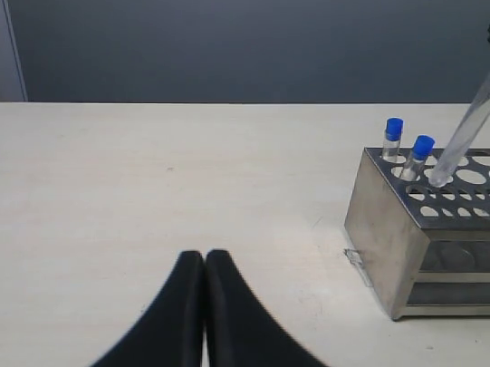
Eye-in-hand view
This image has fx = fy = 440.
**Sideways distance, fingertips to the rack at column 417, row 231? Give it in cm.**
Measured left/right from the fingertips, the rack at column 417, row 231 sits 14.9 cm to the right.

**Along the direction of approach, how far does the rack at column 417, row 231 lie ahead of the tips? Give it in cm.**
The approach-axis offset between the TCP and the rack at column 417, row 231 is 17.3 cm.

